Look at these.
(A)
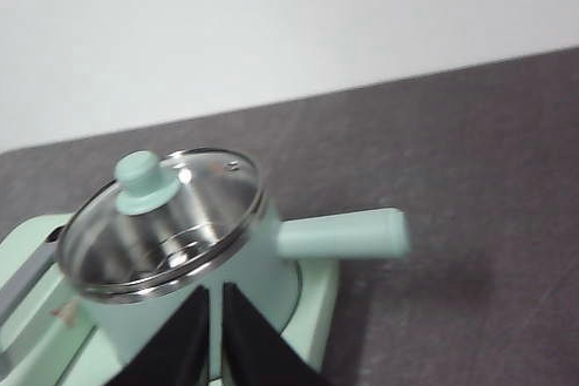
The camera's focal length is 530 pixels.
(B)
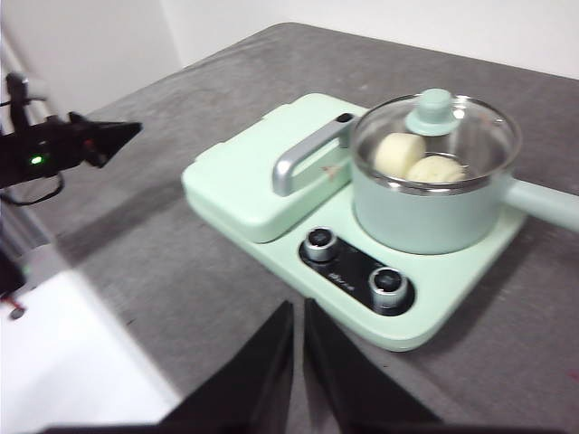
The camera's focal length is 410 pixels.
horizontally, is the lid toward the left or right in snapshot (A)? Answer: left
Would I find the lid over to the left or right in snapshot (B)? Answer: right
